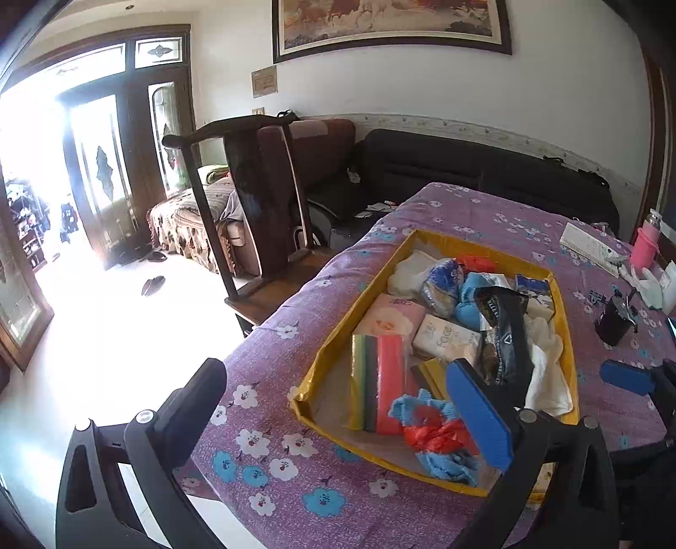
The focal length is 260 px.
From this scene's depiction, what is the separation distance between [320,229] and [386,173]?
609 mm

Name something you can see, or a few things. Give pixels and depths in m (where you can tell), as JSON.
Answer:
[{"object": "black packet", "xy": [503, 333], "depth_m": 0.203}, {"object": "black cup", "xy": [614, 323]}, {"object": "pink cup", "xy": [644, 249]}, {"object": "red-and-blue knit cloth", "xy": [434, 435], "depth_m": 0.132}, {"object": "purple flowered tablecloth", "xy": [295, 464], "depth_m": 0.153}, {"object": "wooden chair", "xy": [253, 190], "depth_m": 0.719}]

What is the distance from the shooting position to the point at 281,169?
123.5 centimetres

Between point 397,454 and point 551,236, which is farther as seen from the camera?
point 551,236

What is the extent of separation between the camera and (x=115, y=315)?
54.02 inches

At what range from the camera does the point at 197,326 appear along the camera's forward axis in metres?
1.30

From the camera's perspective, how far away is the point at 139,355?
1109mm

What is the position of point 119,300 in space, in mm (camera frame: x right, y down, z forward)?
(-1712, 135, 1510)

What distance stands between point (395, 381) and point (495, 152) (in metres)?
1.69

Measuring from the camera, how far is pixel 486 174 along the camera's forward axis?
1271 millimetres

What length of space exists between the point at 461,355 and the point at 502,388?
53 millimetres

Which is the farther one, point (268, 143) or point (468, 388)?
point (268, 143)

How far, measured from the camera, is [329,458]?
160mm

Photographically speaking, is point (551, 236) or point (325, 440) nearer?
point (325, 440)

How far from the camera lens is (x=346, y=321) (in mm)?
229

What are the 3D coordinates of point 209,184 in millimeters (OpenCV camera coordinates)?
(-1241, -972, 2188)

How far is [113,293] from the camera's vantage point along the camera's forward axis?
1.59 meters

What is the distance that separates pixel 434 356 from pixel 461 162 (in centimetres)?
153.7
